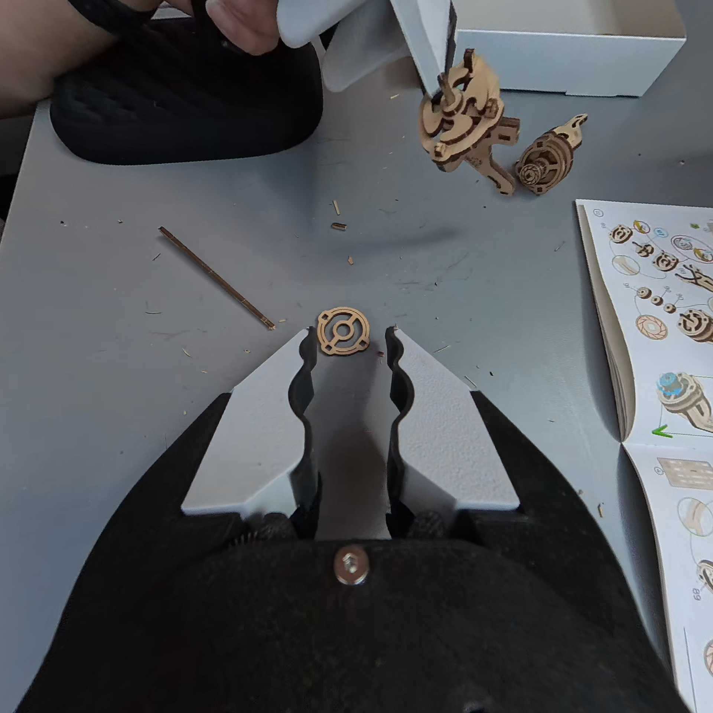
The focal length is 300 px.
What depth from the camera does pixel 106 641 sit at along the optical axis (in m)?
0.045

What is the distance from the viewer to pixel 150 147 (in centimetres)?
19.7

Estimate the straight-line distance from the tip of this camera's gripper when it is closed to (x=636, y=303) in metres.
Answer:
0.153

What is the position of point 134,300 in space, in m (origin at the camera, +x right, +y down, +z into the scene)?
(-0.129, -0.033, 0.174)

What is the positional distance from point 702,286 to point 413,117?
0.692 ft

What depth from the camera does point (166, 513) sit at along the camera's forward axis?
2.42 inches

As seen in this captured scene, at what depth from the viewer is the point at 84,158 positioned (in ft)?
0.674

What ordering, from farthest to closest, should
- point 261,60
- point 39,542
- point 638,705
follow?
point 261,60 → point 39,542 → point 638,705

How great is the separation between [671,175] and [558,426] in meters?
0.201

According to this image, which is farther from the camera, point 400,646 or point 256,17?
point 256,17

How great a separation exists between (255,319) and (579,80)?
0.946 feet

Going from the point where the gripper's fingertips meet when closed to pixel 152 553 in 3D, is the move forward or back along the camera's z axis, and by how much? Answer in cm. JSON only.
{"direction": "back", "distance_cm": 9.8}

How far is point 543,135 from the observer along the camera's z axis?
178 mm

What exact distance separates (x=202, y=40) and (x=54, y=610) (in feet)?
1.150

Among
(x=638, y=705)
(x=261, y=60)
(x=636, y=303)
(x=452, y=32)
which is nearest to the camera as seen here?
(x=638, y=705)

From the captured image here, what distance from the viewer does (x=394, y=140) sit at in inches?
8.41

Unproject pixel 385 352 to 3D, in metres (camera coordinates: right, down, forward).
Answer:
(0.016, -0.002, 0.164)

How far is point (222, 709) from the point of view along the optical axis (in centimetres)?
3.7

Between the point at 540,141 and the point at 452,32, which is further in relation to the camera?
the point at 540,141

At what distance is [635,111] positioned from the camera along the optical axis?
22.3 centimetres

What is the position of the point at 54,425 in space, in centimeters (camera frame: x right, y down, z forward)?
(-15.3, 3.5, 15.2)

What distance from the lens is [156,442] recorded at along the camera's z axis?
149 mm

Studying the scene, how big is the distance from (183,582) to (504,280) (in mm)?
192

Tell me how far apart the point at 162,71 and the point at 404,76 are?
0.176m

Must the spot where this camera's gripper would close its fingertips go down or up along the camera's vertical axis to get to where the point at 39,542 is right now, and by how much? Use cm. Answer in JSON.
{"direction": "down", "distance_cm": 9.7}

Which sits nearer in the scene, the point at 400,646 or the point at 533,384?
the point at 400,646

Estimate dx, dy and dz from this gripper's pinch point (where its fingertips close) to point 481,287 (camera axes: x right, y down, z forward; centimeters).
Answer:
(7.6, -2.8, 2.4)
